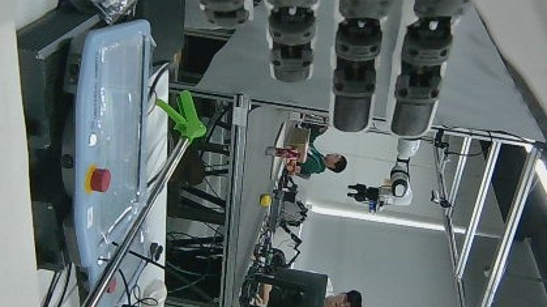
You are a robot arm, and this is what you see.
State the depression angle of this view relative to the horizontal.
8°
